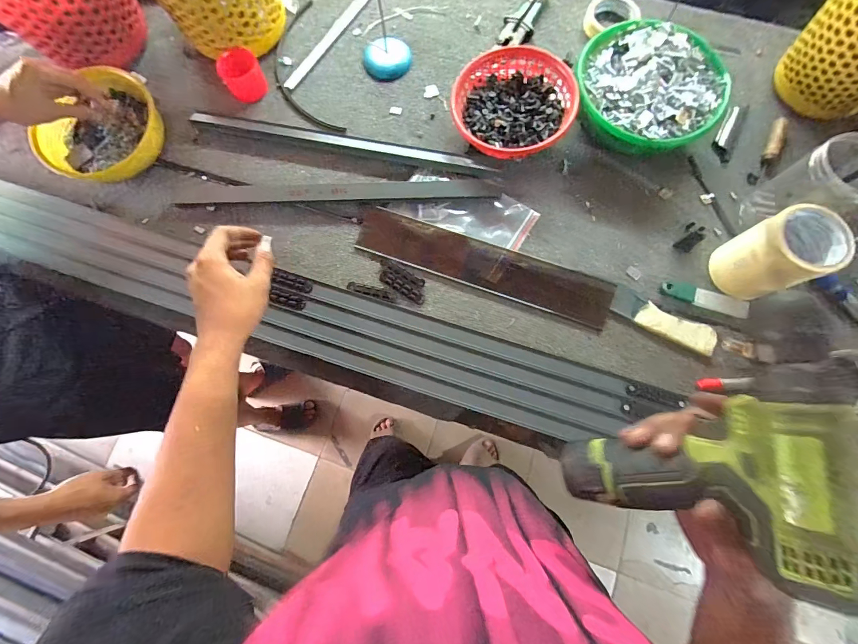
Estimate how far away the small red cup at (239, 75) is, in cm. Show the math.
Edge pixels: (227, 50), (259, 101)
Real size ≈ 10.4 cm
Apparent size = √((259 - 227)² + (101 - 50)²) = 60 px
Focal length ≈ 370 px
Distance = focal length · real size / apparent size = 370 · 10.4 / 60 = 64.1 cm
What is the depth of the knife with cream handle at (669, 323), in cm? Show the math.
Edge pixels: (612, 298), (716, 347)
Real size ≈ 17.1 cm
Apparent size = √((716 - 612)² + (347 - 298)²) = 115 px
Distance = focal length · real size / apparent size = 370 · 17.1 / 115 = 55.0 cm
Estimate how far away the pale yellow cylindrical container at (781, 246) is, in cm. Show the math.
Edge pixels: (708, 273), (850, 227)
Real size ≈ 20.7 cm
Apparent size = √((850 - 708)² + (273 - 227)²) = 149 px
Distance = focal length · real size / apparent size = 370 · 20.7 / 149 = 51.4 cm
